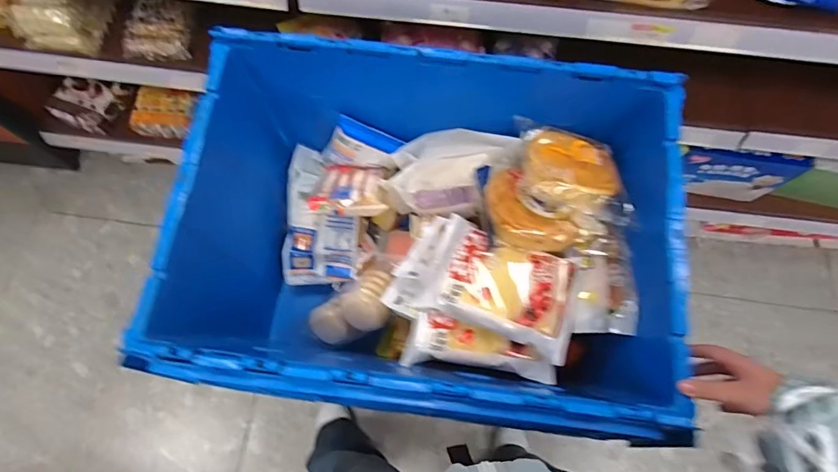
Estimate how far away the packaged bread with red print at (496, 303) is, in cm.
54.2
